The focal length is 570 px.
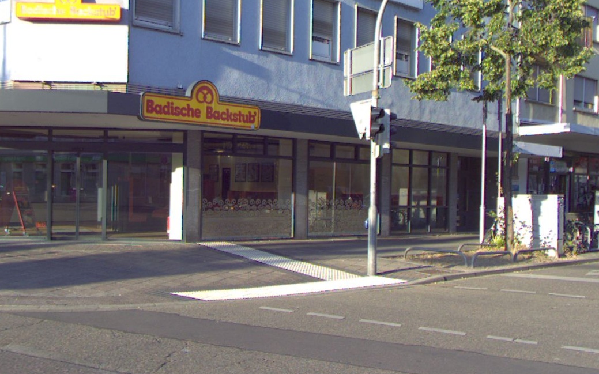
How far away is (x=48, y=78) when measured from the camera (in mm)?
11936

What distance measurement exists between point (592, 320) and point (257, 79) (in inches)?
388

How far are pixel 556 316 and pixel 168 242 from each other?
26.4ft

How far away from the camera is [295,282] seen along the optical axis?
31.4 ft

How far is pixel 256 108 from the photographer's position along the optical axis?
1288 centimetres

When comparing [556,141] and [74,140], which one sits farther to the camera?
[556,141]

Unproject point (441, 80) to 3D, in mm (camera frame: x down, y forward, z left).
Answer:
(-2644, 15475, -3591)

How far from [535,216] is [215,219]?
823 cm

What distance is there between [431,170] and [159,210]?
9.92 m

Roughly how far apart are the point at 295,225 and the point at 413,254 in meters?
3.35

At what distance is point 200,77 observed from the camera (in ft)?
45.3

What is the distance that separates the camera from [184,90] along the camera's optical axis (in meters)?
11.5

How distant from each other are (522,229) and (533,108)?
407 inches

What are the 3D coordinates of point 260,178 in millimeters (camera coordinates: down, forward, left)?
(-320, 22214, 1550)

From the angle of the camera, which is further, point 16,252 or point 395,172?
point 395,172

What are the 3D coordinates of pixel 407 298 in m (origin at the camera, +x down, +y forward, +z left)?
(1.55, 8.60, -1.53)

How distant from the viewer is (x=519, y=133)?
2410cm

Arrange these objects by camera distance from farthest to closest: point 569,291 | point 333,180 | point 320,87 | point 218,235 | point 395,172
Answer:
point 333,180 > point 395,172 > point 320,87 > point 218,235 > point 569,291

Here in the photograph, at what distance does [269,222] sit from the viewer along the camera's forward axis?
15569 mm

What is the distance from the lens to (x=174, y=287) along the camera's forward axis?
8594 mm

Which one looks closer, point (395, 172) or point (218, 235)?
point (218, 235)

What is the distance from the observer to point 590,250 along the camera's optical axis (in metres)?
15.7

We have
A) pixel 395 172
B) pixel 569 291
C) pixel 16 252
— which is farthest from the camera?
pixel 395 172
